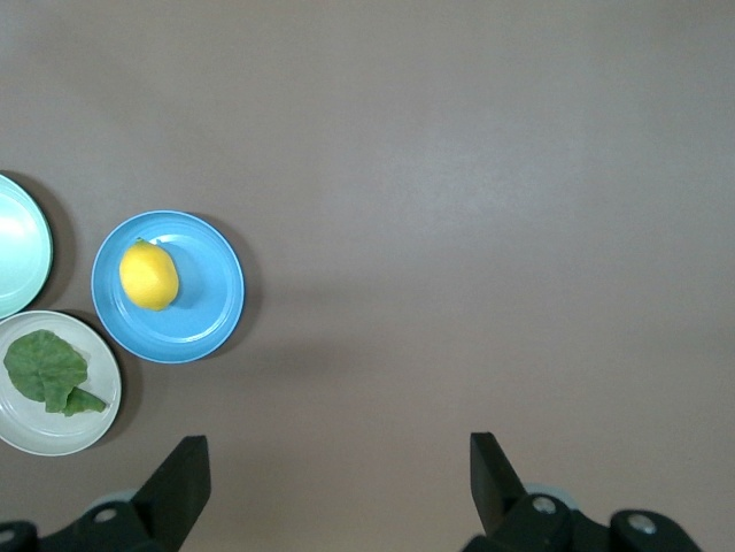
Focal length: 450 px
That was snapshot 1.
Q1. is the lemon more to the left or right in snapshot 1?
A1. Left.

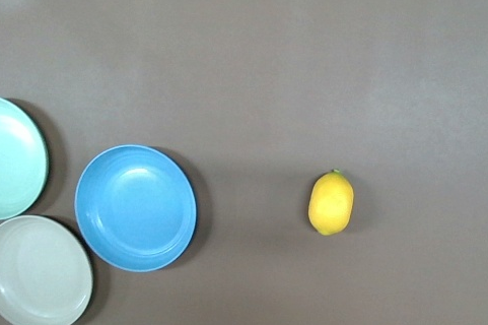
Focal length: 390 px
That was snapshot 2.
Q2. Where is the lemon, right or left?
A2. Right.

